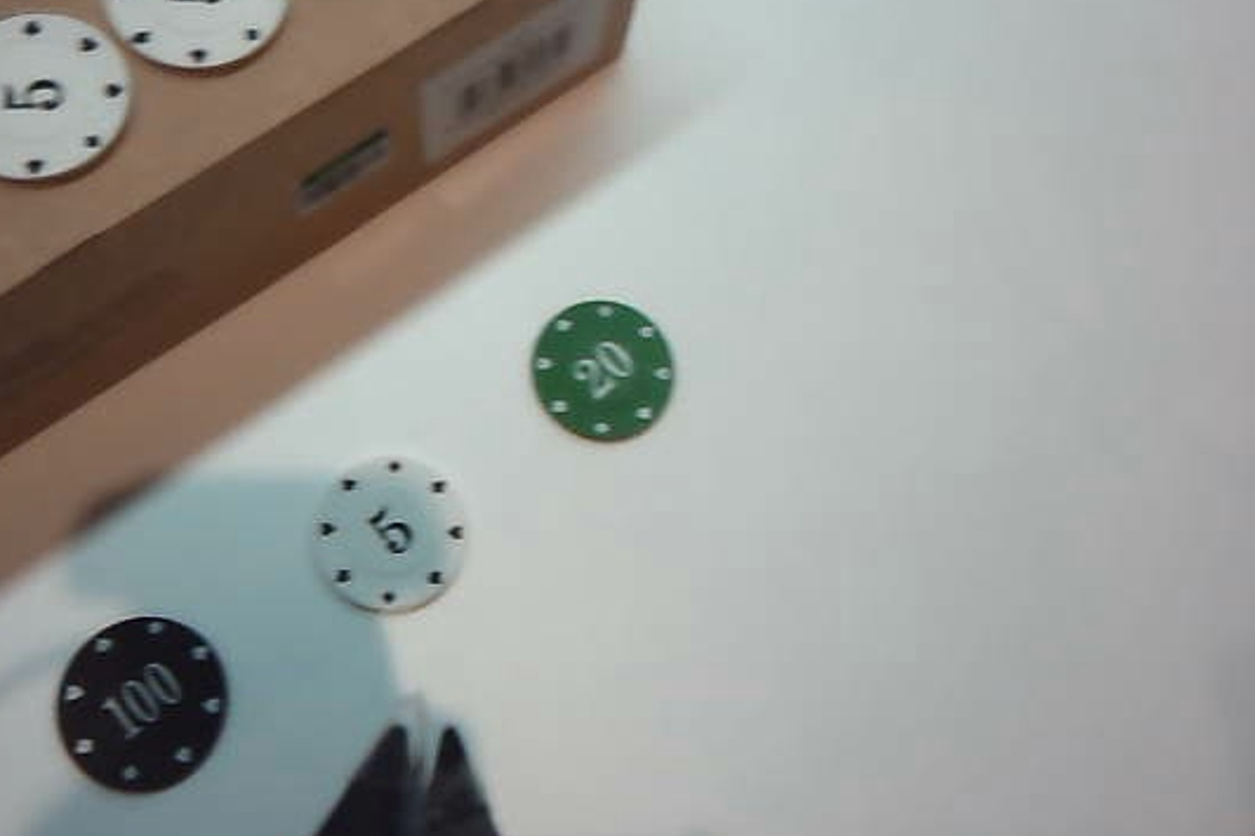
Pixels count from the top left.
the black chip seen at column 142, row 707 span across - 39 millimetres
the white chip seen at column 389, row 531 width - 38 millimetres
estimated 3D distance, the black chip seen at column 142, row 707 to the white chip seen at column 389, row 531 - 70 millimetres
